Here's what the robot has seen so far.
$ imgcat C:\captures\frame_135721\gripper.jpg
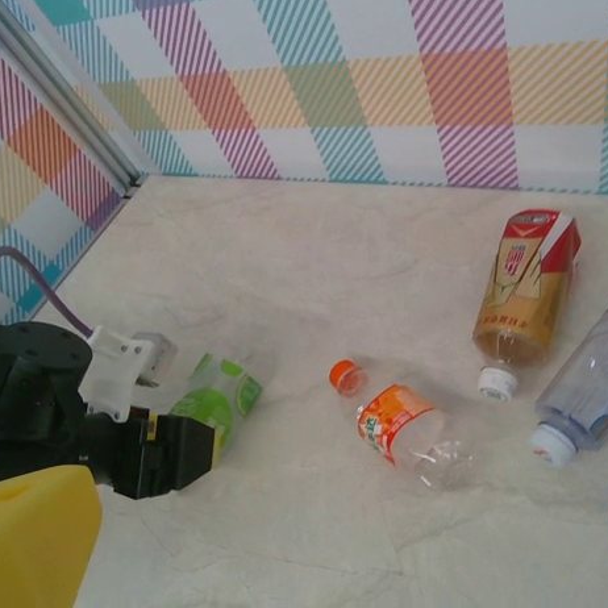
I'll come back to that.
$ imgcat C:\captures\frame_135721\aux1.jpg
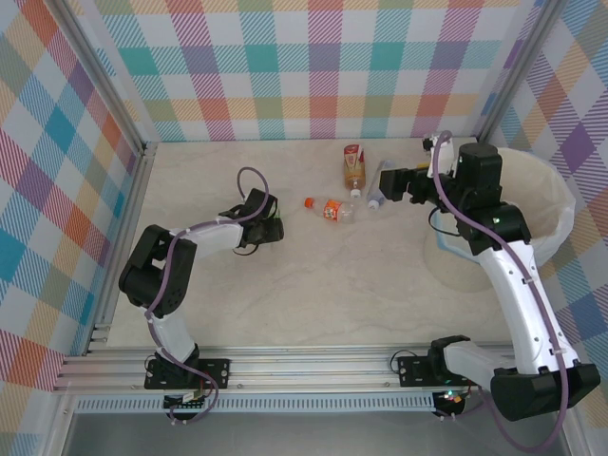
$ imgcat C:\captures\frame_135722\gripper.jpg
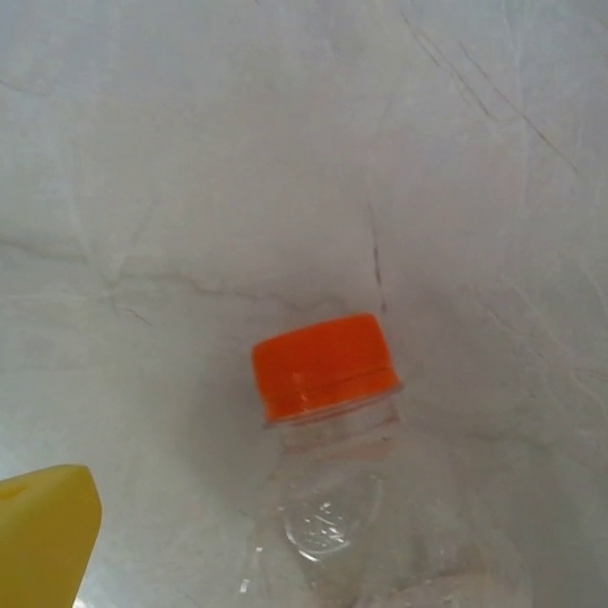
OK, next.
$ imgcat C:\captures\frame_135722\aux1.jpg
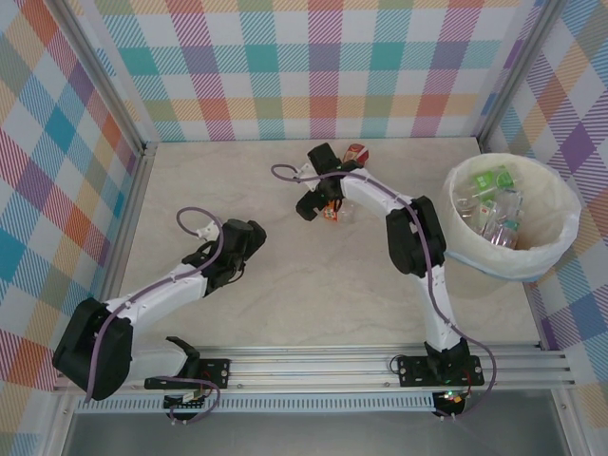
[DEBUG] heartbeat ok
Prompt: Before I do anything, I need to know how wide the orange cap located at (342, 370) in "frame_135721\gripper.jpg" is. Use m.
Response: About 0.033 m.

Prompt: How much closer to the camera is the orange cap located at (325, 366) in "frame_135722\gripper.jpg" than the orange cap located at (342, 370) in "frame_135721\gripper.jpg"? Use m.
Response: 0.383 m.

